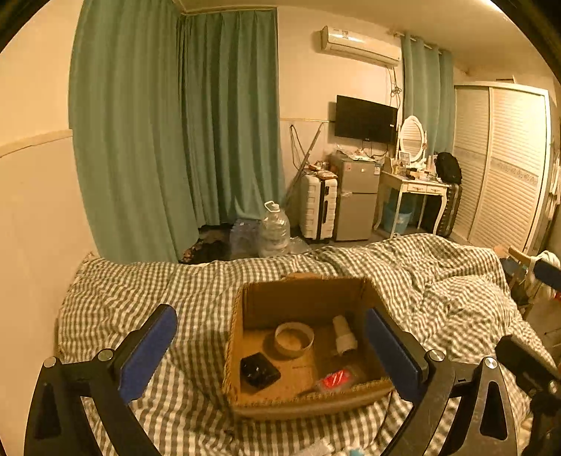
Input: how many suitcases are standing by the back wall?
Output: there's one suitcase by the back wall.
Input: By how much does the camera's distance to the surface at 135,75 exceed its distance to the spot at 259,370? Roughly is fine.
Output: Approximately 2 ft.
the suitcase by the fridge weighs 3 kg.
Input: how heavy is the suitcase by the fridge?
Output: it weighs 3 kg.
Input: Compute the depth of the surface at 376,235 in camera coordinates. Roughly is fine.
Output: Approximately 8 ft.
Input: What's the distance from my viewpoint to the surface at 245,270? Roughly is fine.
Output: Approximately 2 ft.
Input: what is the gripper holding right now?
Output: nothing, it's empty
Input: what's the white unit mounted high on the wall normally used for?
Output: cooling the room
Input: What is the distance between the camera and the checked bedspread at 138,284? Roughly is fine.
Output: Approximately 2 ft.
